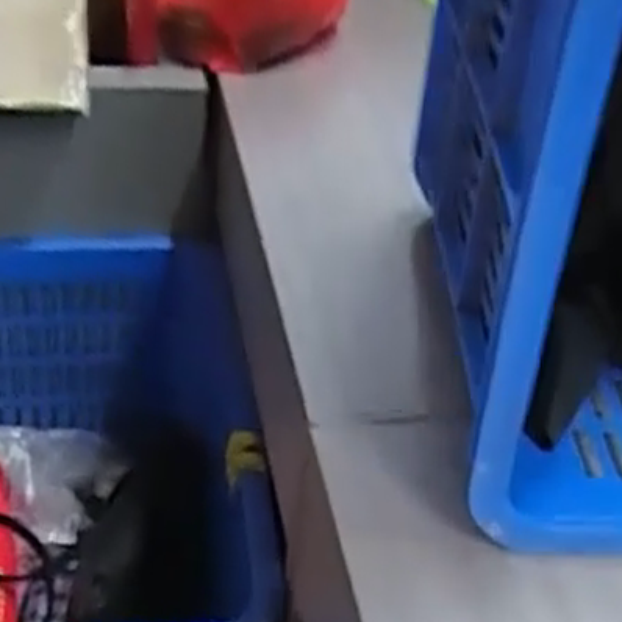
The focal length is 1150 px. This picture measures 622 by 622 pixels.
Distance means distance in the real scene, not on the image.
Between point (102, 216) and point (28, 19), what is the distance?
15.8cm

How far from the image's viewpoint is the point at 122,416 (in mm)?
1045

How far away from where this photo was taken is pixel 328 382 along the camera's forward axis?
632mm

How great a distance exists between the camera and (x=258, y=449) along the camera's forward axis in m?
0.745

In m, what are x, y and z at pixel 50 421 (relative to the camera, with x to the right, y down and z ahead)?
(-0.232, 0.098, 1.024)

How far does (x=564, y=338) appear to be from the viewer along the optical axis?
0.502 meters

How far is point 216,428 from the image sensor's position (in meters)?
1.020

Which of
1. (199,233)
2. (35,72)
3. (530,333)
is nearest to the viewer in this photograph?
(530,333)

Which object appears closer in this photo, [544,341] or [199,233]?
[544,341]

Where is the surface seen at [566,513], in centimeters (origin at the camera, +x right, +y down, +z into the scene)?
(11.9, 9.5, 53.7)

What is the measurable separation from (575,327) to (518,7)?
0.496ft

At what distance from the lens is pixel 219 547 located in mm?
1034

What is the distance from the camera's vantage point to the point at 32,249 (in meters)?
0.925

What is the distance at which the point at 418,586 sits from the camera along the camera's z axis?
50.8cm

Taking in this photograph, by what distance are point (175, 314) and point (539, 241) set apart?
531mm

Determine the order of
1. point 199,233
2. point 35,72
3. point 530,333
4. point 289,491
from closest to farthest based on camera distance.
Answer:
point 530,333 < point 289,491 < point 35,72 < point 199,233

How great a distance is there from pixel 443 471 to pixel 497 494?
5.0cm

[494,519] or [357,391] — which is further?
[357,391]

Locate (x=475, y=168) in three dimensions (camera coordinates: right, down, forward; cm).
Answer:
(8.3, -7.2, 58.8)

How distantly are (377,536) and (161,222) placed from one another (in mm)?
432

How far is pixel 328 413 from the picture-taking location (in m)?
0.608

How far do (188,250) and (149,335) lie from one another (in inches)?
4.02

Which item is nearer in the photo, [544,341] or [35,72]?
[544,341]
